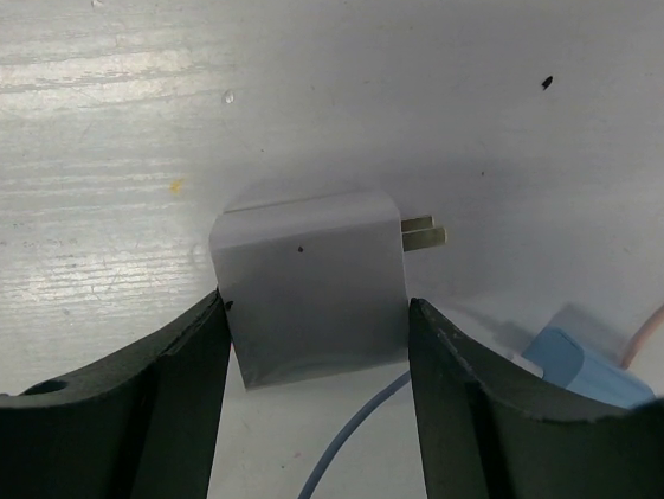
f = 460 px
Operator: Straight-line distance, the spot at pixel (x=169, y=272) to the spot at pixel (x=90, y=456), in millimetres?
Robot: I'd say 103 millimetres.
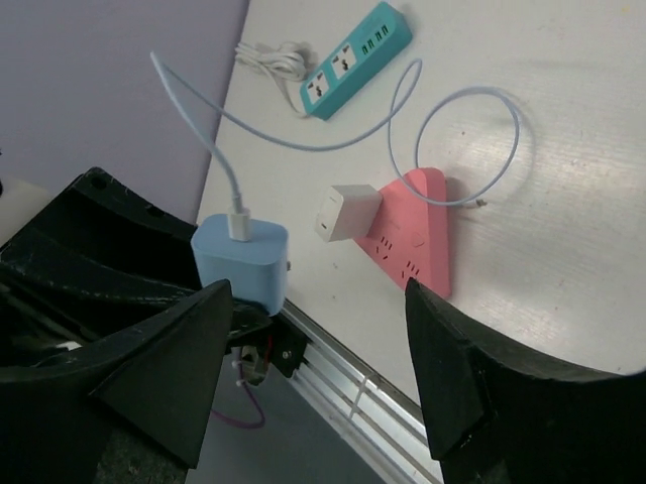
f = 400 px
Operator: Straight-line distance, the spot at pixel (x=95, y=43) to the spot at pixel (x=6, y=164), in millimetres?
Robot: I'd say 222 millimetres.
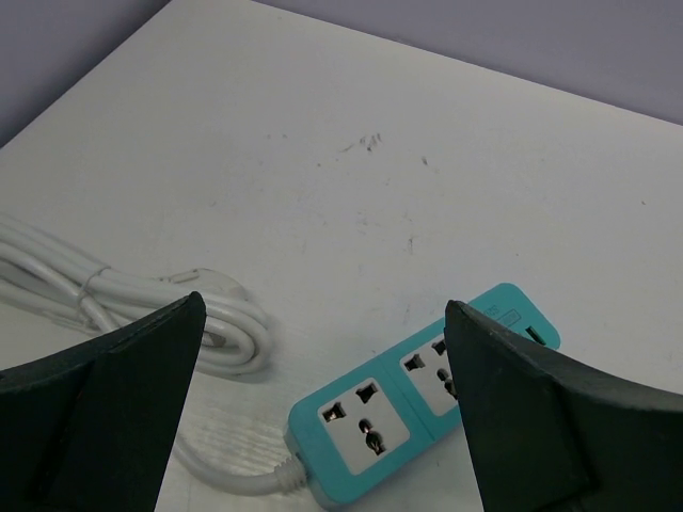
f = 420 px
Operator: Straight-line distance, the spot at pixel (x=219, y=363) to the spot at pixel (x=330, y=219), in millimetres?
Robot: I'd say 131 millimetres.
